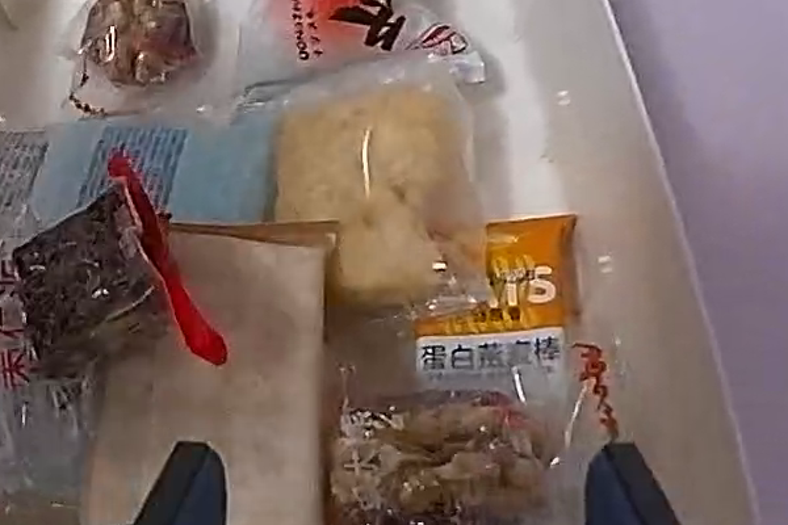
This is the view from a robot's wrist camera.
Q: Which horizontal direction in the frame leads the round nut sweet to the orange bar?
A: right
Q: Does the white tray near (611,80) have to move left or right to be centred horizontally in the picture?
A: left
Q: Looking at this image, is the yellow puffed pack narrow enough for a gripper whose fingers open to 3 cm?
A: no
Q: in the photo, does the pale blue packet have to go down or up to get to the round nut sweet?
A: up
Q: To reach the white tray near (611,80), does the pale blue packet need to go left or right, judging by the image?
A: right
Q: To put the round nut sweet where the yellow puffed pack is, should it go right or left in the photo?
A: right
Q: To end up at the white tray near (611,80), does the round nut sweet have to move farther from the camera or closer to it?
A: closer
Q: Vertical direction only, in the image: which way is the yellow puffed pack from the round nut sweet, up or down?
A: down
